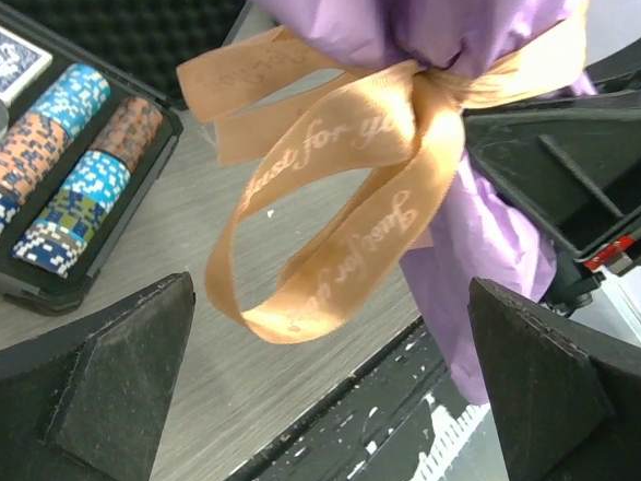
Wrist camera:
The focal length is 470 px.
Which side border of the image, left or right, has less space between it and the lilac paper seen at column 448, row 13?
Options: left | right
right
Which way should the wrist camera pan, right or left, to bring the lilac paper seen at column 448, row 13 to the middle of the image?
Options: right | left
right
